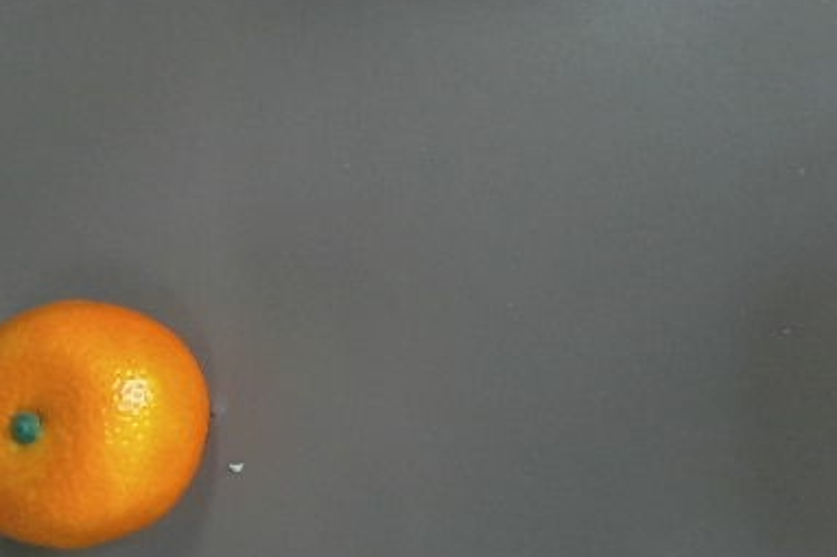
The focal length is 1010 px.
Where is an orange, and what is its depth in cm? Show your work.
Location: (75, 416)
Opposite edges: (74, 300), (74, 547)
Apparent size = 547 - 300 = 247 px
Actual size ≈ 7.1 cm
Depth = focal length * actual size / apparent size = 1010 * 7.1 / 247 = 29.0 cm
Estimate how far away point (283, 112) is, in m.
0.34
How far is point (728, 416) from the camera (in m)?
0.32
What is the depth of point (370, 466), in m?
0.32
